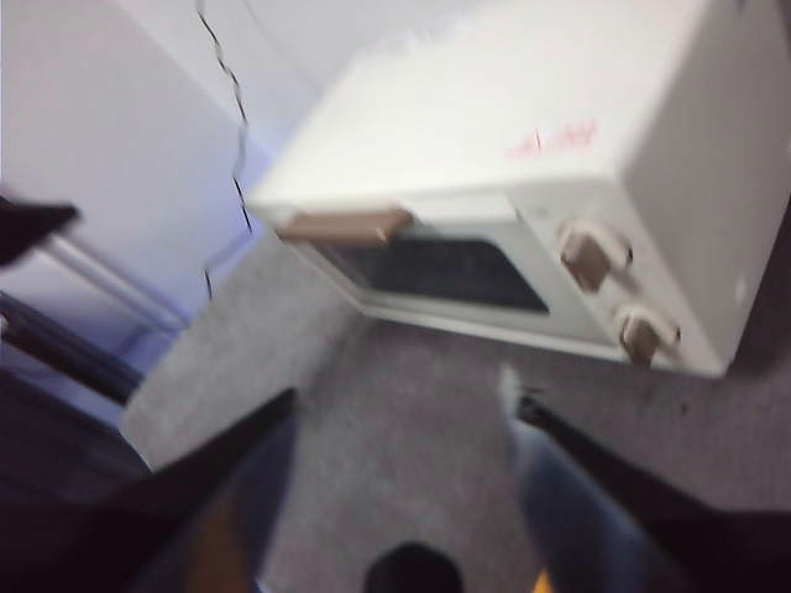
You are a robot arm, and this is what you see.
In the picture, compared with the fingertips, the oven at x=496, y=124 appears higher.
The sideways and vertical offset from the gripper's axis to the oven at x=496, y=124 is 0.052 m right and 0.048 m up.
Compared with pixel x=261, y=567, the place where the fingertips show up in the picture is higher.
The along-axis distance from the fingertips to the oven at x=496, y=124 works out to 0.212 m.
